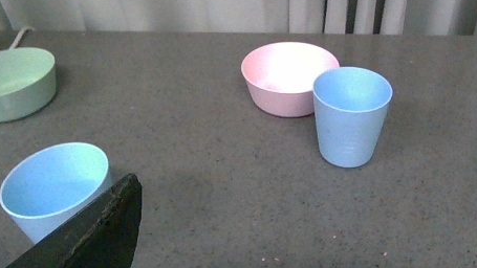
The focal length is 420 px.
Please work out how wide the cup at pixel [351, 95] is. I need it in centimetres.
6 centimetres.
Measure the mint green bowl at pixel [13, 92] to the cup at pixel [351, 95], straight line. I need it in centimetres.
38 centimetres.
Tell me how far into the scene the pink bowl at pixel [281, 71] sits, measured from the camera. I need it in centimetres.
56 centimetres.
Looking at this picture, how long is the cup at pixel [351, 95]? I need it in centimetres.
10 centimetres.
